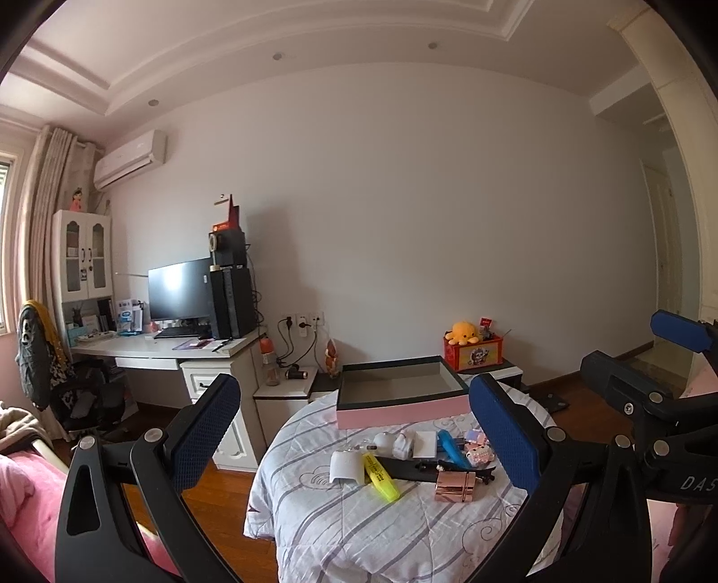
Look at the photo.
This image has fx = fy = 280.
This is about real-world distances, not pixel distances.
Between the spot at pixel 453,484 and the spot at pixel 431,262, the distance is 1.44 m.
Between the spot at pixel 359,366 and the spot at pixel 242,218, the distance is 1.32 m.
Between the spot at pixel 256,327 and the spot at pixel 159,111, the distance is 2.03 m.
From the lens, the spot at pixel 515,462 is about 0.06 m away.
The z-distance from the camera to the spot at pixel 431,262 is 1.60 m.
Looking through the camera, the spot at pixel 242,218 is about 1.61 m away.
